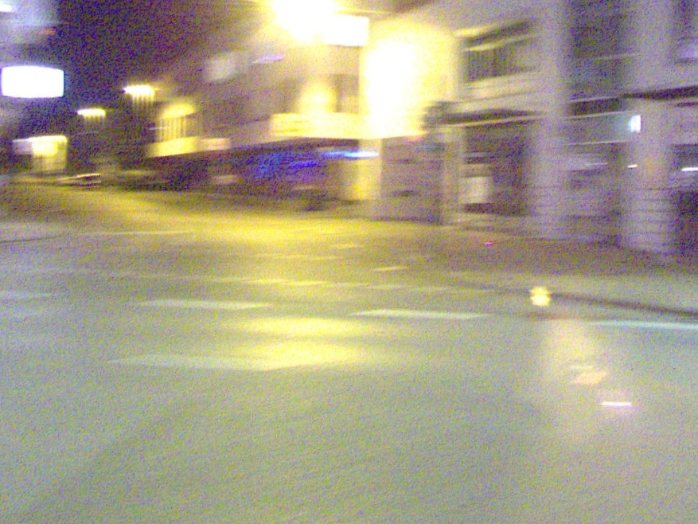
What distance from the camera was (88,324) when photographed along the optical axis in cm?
918

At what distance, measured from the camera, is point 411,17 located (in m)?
28.3

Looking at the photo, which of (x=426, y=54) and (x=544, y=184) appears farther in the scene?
(x=426, y=54)

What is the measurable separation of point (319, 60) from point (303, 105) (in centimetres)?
233

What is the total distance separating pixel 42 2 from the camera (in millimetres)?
28594

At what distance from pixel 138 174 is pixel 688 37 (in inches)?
2609

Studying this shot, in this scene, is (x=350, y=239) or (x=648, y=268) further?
(x=350, y=239)

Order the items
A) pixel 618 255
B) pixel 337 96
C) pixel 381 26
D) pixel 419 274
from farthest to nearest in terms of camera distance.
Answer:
pixel 337 96, pixel 381 26, pixel 618 255, pixel 419 274

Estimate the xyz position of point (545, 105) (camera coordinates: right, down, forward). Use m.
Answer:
(5.50, -4.18, 21.35)

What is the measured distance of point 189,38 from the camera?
227 feet

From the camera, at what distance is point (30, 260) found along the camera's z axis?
16214 mm

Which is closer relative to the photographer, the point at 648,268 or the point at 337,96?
the point at 648,268

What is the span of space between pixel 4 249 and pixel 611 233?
1529cm

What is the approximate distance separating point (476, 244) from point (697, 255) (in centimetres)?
556

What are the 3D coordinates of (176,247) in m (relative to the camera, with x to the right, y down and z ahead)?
(-3.99, -0.38, 19.21)

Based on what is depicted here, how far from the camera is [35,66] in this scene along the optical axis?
2499cm

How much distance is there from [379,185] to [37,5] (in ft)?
45.6

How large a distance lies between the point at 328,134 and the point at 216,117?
19.8 meters

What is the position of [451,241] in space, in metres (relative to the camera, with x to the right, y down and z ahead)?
(2.75, -0.51, 20.80)

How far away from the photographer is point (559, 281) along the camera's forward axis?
41.2 feet

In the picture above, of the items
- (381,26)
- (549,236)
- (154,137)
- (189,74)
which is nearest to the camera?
(549,236)

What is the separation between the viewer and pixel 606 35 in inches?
755

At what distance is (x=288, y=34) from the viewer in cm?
4093
